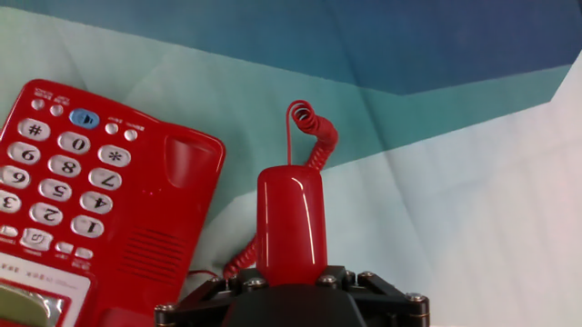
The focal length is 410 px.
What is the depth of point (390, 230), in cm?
36.8
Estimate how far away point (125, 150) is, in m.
0.31
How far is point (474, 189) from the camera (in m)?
0.37
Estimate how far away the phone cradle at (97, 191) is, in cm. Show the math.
Physical size ≈ 15.4 cm
Edge pixels: (57, 309), (126, 107)
Apparent size = √((126 − 57)² + (309 − 107)²) = 213 px
Distance from the camera = focal length × physical size / apparent size = 410 × 15.4 / 213 = 29.6 cm
